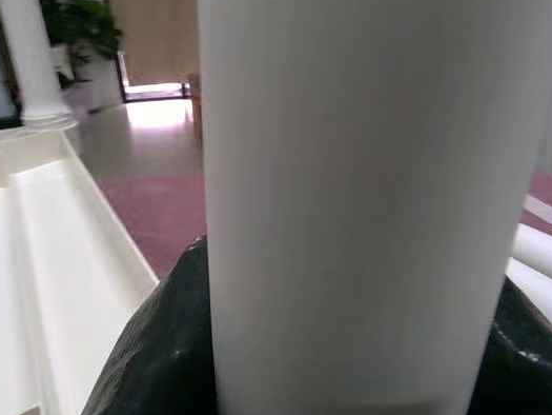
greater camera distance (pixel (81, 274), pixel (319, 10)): pixel (81, 274)
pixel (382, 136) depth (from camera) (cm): 4.7
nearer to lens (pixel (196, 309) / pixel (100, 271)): pixel (196, 309)
